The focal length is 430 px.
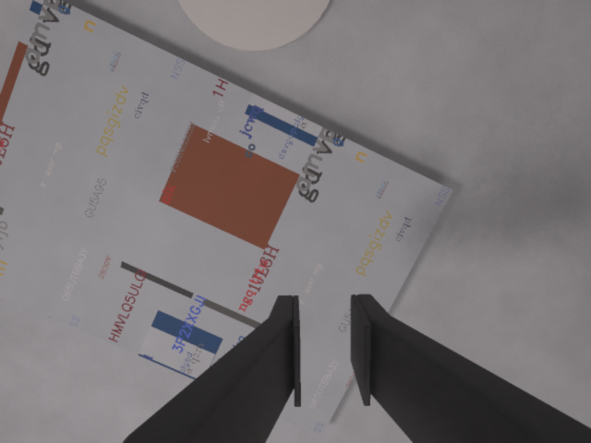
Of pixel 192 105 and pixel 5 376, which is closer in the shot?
pixel 192 105

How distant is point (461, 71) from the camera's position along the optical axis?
0.758ft

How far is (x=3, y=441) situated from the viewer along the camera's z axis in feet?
0.885

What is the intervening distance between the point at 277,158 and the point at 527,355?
0.623ft

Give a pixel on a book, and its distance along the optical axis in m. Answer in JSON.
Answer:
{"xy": [190, 207], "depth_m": 0.231}

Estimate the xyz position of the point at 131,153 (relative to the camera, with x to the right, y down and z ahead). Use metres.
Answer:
(-0.086, -0.036, 0.226)

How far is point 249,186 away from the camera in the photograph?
0.751 ft

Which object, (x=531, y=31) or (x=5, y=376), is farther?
(x=5, y=376)

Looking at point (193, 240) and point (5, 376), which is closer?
point (193, 240)

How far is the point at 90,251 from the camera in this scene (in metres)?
0.235

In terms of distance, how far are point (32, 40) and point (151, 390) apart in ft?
0.675

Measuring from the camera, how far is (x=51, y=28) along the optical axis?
0.216m

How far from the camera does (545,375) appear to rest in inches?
10.23

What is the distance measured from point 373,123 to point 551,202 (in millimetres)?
111

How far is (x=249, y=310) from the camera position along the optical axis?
0.788 feet

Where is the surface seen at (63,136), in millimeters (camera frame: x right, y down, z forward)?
(-122, -45, 225)

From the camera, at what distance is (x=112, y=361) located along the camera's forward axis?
260 millimetres

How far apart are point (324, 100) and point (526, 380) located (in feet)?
0.677
